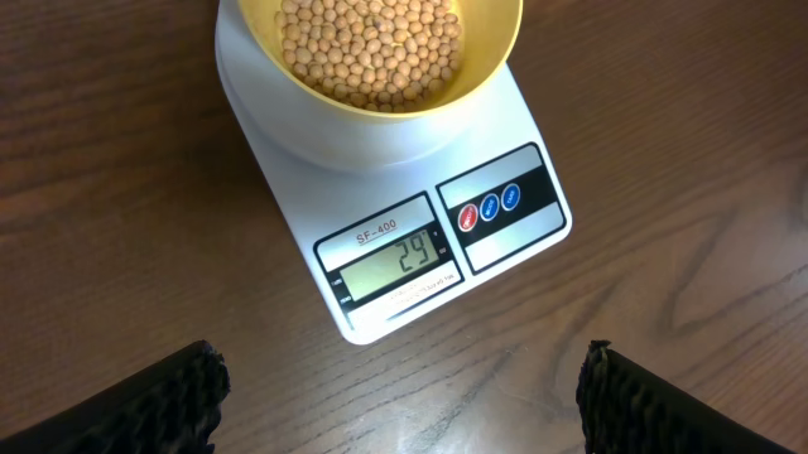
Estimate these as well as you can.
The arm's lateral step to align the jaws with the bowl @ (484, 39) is 3.7 centimetres right.
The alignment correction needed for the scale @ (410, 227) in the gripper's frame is 0.2 centimetres right and 2.7 centimetres down.
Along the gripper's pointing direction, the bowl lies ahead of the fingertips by 14.6 centimetres.
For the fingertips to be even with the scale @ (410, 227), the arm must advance 13.1 centimetres.
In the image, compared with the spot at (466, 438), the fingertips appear higher.
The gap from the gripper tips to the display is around 13.1 centimetres.
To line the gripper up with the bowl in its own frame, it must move 6.7 centimetres up.
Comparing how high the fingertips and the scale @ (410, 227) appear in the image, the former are lower.
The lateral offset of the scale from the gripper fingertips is 0.2 centimetres right.
